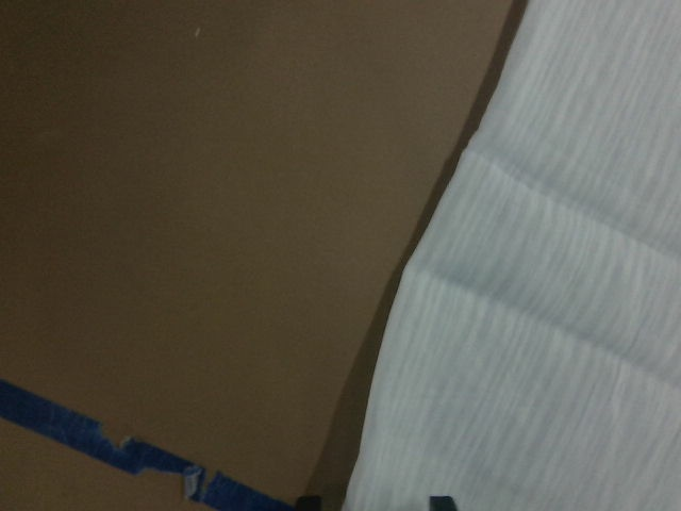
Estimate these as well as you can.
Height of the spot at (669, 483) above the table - 0.0 cm
